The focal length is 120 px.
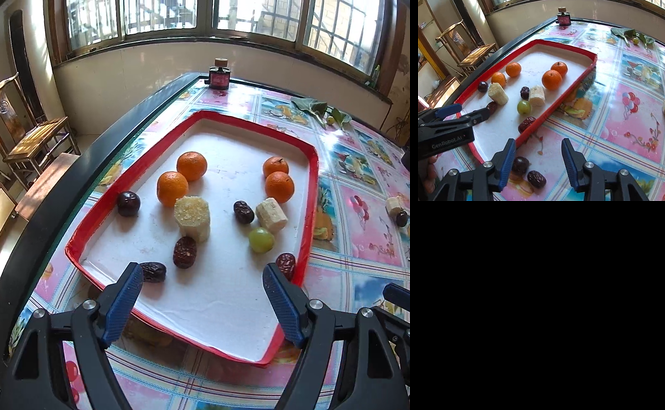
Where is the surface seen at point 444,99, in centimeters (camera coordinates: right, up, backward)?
(-122.2, 4.5, -117.8)

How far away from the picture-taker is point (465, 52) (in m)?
1.239

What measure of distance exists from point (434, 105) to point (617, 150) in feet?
5.640

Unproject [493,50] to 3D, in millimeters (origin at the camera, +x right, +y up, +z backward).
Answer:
(-574, 616, -1328)

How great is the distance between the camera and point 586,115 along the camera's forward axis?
0.582 ft

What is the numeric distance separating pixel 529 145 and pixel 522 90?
94 mm

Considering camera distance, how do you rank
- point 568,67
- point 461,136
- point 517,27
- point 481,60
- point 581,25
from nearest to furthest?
point 461,136 < point 568,67 < point 581,25 < point 481,60 < point 517,27

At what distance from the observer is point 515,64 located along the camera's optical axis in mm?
252

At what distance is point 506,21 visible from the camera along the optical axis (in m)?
1.389

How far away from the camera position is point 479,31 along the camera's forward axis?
4.371 feet

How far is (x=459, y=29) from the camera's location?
1075 millimetres

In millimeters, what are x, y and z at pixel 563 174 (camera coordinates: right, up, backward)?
(29, -92, -131)

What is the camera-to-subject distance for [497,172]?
64 mm

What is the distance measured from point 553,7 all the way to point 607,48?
3.619 feet

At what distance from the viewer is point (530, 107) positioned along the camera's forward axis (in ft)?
0.621

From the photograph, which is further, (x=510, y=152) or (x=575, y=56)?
(x=575, y=56)

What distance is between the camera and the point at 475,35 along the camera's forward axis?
1.337 meters

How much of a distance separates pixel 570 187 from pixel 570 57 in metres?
0.262

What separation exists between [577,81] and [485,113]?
5.59 inches

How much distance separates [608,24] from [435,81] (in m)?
2.106

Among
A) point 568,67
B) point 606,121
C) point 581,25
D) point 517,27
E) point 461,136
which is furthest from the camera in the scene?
point 517,27

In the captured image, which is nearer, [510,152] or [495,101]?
[510,152]
